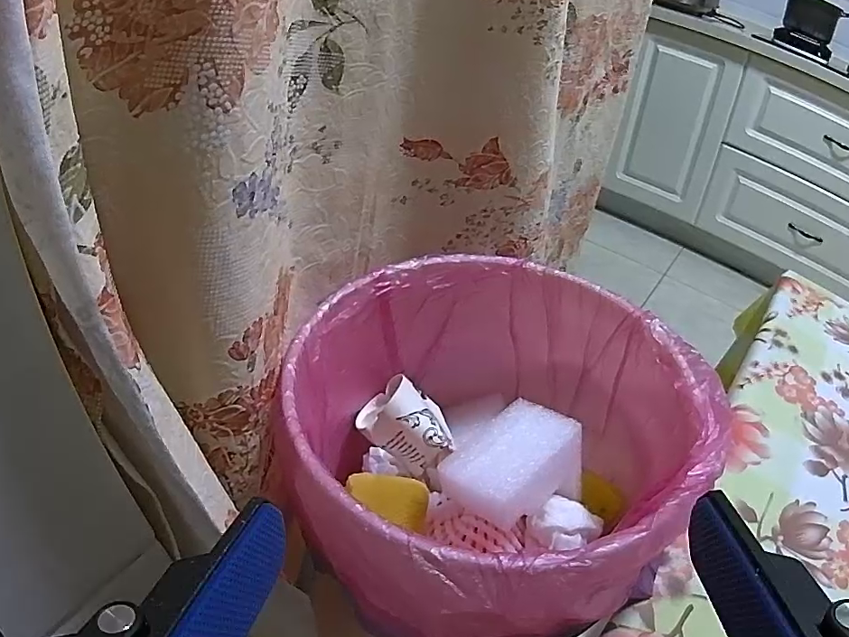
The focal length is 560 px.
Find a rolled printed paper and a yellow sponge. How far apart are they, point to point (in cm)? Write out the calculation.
Rolled printed paper: at (403, 424), depth ~ 37.3 cm
Yellow sponge: at (389, 496), depth ~ 33.5 cm
Difference across the image ~ 4.1 cm
Depth difference = 37.3 - 33.5 = 3.8 cm
Total distance = sqrt(difference across the image**2 + depth difference**2) = sqrt(4.1**2 + 3.8**2) = 5.6 cm
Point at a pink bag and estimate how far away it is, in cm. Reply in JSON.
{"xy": [398, 338], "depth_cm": 39.8}
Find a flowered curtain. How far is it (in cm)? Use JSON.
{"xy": [326, 31], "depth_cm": 24.9}
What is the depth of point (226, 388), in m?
0.244
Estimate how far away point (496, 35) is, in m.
0.327
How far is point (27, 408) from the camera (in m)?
0.166
